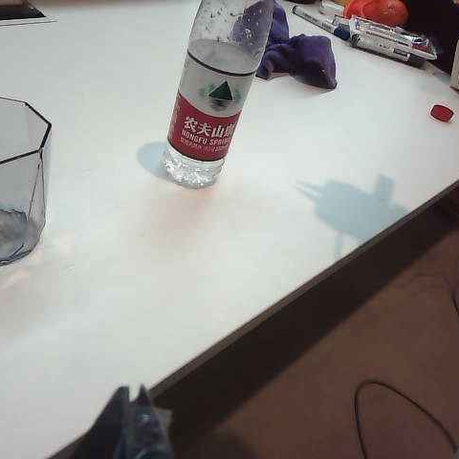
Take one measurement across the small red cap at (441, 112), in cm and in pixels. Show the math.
Physical size ≈ 3.6 cm
Edges: (430, 108), (452, 117)
Size in pixels = √((452 − 430)² + (117 − 108)²) = 24 px
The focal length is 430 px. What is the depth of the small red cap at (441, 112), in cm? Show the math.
Distance from the camera = focal length × physical size / size in pixels = 430 × 3.6 / 24 = 64.5 cm
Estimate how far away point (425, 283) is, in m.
1.484
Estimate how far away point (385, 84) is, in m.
0.762
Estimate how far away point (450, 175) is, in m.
0.578
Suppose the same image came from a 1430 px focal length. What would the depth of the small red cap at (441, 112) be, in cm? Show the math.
Distance from the camera = focal length × physical size / size in pixels = 1430 × 3.6 / 24 = 214.5 cm
